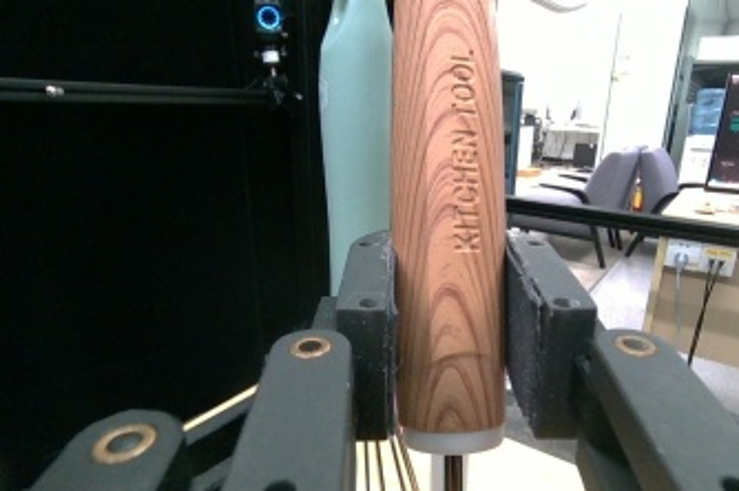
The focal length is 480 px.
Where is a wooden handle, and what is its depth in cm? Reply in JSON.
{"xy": [448, 182], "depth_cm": 9.3}
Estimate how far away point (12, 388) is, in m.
0.989
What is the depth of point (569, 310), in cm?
7.4
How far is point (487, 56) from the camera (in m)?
0.097
